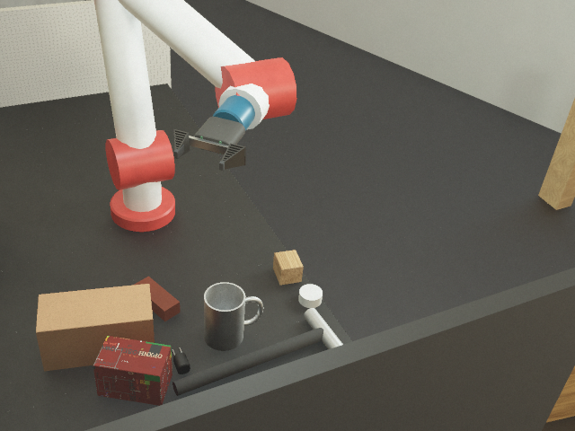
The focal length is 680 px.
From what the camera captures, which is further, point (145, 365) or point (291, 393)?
point (145, 365)

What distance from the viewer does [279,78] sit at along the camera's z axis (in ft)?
3.99

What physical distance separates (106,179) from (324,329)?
686 mm

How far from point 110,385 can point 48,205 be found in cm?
56.8

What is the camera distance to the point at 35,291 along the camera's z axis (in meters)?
1.31

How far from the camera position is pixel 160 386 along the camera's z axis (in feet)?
3.59

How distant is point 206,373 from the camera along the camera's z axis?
1.16 metres

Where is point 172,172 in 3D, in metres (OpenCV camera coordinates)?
(-0.242, -0.090, 1.437)

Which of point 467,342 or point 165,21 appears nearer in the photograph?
point 467,342

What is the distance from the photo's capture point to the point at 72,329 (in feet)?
3.67

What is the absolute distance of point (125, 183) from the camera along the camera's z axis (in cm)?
139.8

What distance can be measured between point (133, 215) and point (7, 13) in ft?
2.22

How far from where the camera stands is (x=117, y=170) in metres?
1.39

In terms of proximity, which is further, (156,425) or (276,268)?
(276,268)

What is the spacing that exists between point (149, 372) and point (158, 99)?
1.05 meters

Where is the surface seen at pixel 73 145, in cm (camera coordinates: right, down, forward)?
(-54.3, -17.9, 172.6)

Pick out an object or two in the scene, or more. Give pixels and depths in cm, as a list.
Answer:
- mug [227,322]: 118.7 cm
- box [133,370]: 108.4 cm
- plug [181,363]: 117.0 cm

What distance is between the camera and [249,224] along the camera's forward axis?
1.52m
